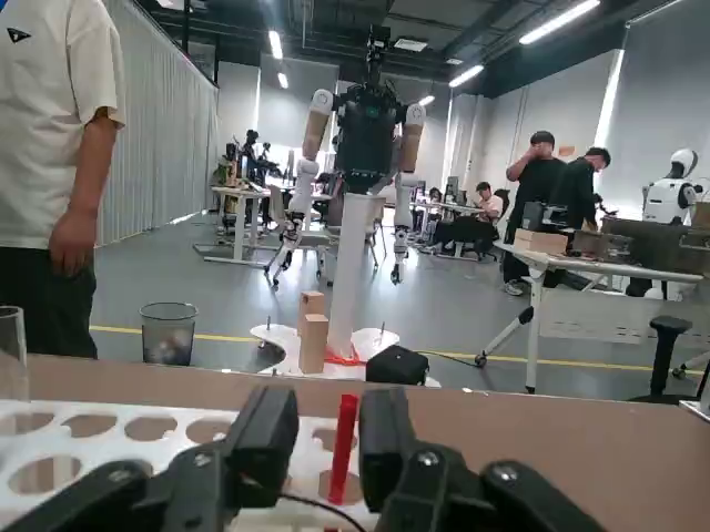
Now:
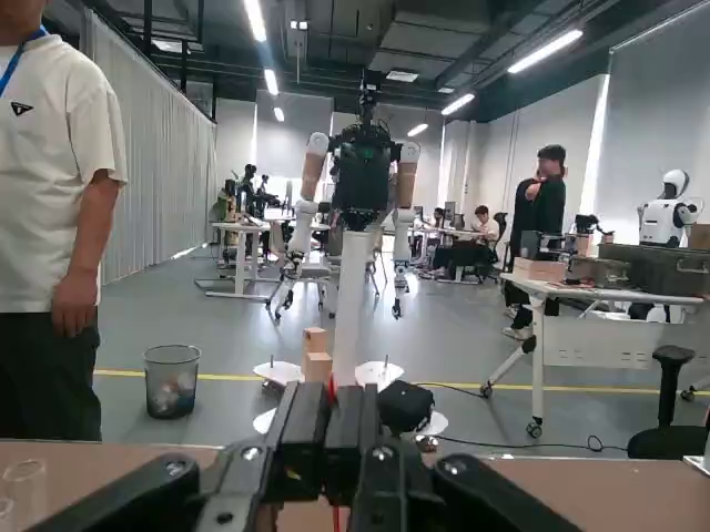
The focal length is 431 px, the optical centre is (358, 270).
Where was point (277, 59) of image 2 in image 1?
[283, 21]
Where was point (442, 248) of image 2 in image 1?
[442, 224]
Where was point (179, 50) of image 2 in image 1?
[181, 7]
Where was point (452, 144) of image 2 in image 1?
[458, 118]
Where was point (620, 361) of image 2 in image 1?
[615, 336]
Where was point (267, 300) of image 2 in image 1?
[266, 267]
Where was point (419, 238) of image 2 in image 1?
[420, 213]
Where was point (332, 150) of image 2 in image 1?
[336, 109]
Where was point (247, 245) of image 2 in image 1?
[247, 213]
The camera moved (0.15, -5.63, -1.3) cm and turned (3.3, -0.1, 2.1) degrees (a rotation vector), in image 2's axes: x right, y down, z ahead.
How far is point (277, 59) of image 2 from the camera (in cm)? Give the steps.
Match in image 1: (283, 21)
Lens distortion: small
With the camera's turn undone = (283, 21) rotated by (-3.3, 0.1, -2.1) degrees = (278, 56)
Disparity in y = 56 − 59 = -3 px, too small to triangulate
Depth by eye ≈ 698.5 cm
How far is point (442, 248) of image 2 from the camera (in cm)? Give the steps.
Match in image 1: (442, 224)
Lens distortion: small
With the camera's turn undone = (442, 224) rotated by (-3.3, 0.1, -2.1) degrees = (441, 246)
Disparity in y = 246 − 248 = -2 px, too small to triangulate
Depth by eye ≈ 670.1 cm
